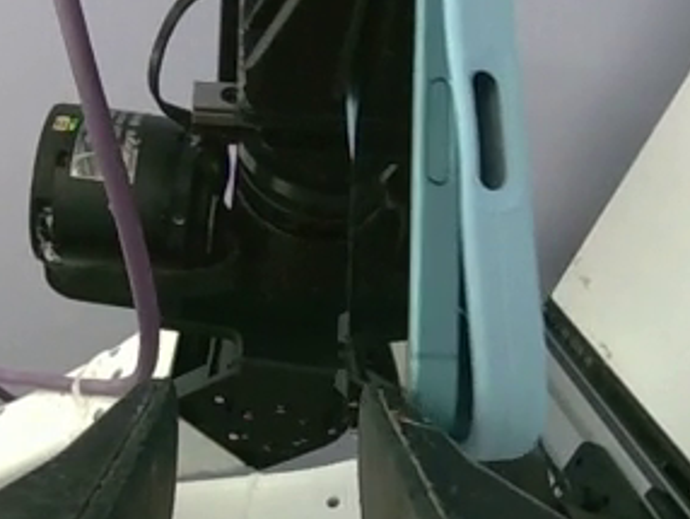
Tell me the distance between the camera and the point at (582, 469).
=> About 59.5 cm.
Which is closest to the camera between the point at (208, 88) and the point at (585, 471)?
=> The point at (208, 88) is nearer.
Which has the larger depth value, the point at (102, 387) or the point at (285, 109)?
=> The point at (102, 387), I'd say.
